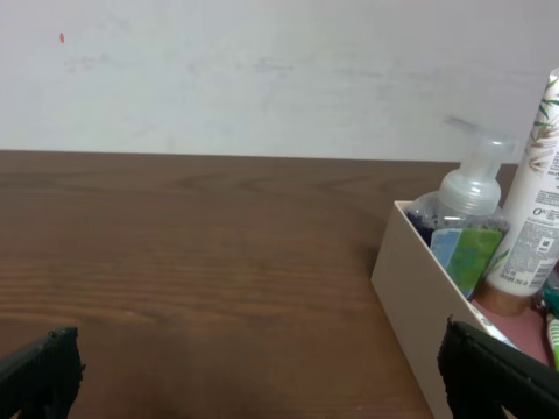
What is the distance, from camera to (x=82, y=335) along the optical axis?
0.285 meters

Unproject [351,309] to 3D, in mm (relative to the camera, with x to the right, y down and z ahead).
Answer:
(64, 90, 347)

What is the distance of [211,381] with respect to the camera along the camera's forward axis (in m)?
0.267

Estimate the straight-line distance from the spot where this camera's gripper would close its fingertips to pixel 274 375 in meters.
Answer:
0.203

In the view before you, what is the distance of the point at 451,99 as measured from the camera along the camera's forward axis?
0.622 metres

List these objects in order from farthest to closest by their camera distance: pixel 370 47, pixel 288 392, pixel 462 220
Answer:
pixel 370 47, pixel 462 220, pixel 288 392

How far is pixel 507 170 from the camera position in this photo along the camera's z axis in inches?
26.64

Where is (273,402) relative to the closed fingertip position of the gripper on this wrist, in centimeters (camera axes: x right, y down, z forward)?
(0.3, 9.9, 16.5)

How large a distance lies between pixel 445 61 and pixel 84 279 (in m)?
0.576

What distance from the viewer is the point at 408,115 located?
2.051ft

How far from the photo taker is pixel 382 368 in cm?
29.5

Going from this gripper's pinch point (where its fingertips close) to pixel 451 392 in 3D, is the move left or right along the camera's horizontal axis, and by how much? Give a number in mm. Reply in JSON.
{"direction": "right", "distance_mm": 44}

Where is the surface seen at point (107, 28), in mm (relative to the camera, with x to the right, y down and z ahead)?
(-233, -245, 494)

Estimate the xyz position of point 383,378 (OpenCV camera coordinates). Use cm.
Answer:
(7.7, 12.7, 28.7)

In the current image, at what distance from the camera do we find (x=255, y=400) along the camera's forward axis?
0.258 meters

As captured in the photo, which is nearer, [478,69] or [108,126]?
[108,126]

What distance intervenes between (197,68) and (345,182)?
27.3 centimetres

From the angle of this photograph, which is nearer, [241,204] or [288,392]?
[288,392]

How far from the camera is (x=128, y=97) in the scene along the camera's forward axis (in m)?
0.544

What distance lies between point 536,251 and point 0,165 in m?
0.642

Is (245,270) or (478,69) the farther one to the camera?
(478,69)

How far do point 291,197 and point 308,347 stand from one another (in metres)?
0.246

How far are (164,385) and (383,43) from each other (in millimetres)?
527

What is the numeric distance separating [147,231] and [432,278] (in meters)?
0.293

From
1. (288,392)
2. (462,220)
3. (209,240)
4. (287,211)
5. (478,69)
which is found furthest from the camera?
(478,69)

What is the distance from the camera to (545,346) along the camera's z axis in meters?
0.332

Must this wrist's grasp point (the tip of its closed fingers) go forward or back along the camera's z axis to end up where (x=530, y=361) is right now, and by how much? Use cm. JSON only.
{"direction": "back", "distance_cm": 2.5}
